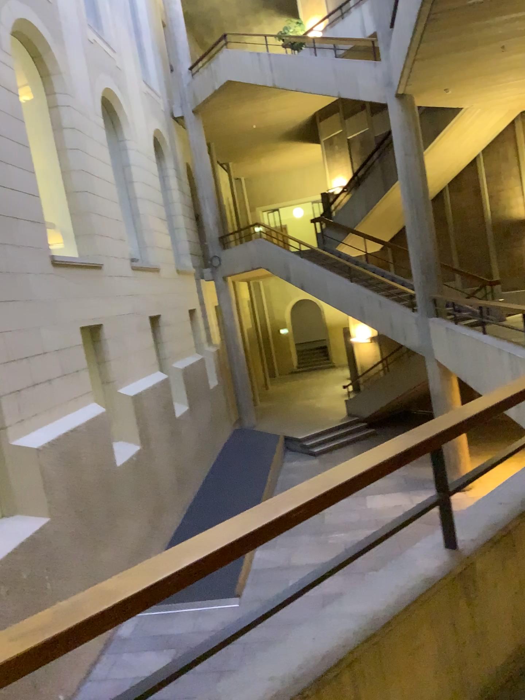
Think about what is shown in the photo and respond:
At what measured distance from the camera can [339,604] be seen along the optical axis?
1810 millimetres

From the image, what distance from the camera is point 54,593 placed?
4.00 feet

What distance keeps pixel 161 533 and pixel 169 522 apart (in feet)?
0.16

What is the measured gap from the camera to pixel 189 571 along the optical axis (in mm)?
1301

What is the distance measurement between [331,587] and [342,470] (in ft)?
1.44

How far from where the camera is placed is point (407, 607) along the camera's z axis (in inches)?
70.4

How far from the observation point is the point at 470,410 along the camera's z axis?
2.12m

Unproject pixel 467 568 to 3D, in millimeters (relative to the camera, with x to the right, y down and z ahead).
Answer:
(707, 776, 1993)

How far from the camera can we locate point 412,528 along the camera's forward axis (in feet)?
6.67

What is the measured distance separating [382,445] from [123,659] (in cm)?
96

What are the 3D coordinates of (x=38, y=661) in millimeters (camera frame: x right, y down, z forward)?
(-415, 594, 1082)

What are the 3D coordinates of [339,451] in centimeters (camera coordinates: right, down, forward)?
(25, 35, 190)

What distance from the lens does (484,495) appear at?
94.1 inches

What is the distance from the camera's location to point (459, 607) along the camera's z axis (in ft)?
6.39

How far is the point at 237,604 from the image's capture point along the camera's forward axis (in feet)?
4.83

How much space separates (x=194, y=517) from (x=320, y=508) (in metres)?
0.35
